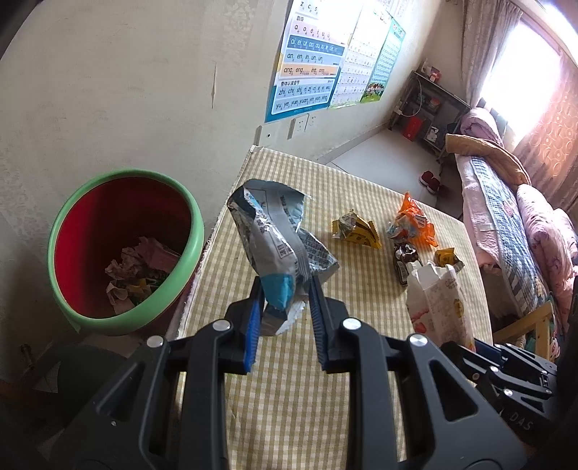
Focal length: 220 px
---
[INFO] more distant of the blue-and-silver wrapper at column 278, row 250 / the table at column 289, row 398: table
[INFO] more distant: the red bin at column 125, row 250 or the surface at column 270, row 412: red bin at column 125, row 250
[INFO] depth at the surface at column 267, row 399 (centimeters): 17.3
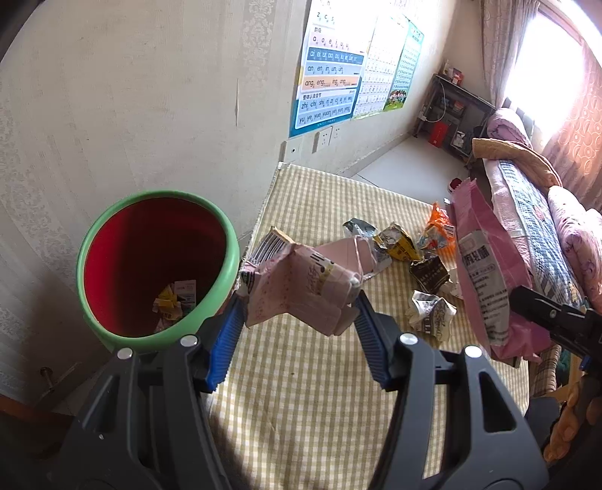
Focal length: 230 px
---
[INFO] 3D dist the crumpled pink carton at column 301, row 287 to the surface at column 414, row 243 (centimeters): 31.5
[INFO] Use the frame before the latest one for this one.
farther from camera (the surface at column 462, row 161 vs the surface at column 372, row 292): surface at column 462, row 161
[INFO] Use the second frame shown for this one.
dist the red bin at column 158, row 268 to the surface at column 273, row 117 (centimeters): 45.6
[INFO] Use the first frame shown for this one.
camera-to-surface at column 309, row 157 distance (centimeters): 103.8
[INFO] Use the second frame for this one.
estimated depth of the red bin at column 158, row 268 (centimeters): 39.5
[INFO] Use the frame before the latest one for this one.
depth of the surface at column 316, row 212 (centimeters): 34.6
